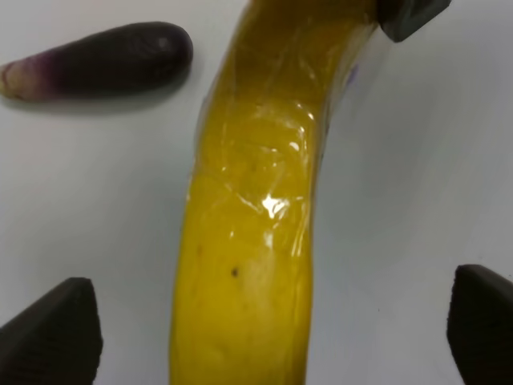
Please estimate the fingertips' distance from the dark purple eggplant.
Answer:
24.1 cm
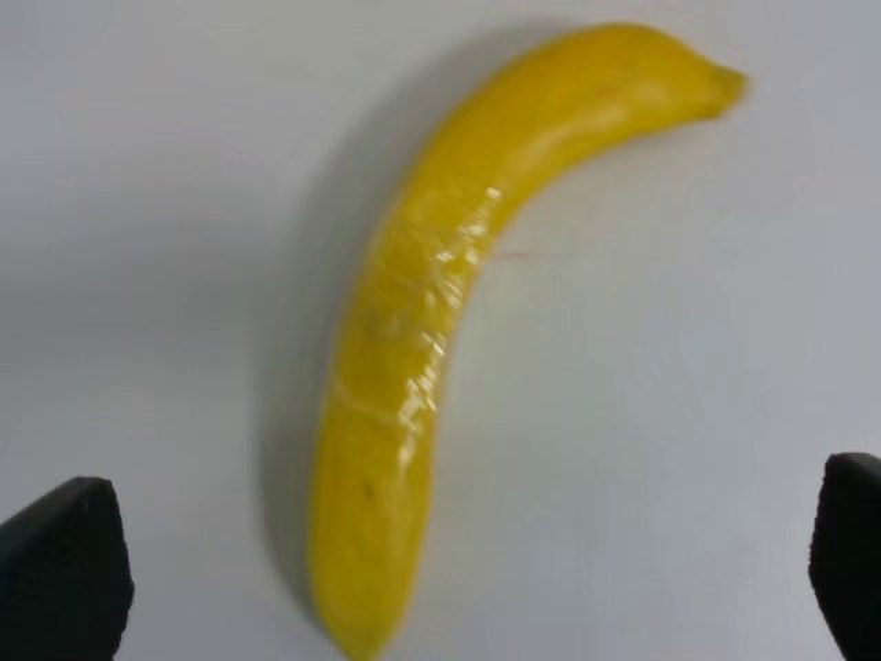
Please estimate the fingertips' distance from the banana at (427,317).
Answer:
7.8 cm
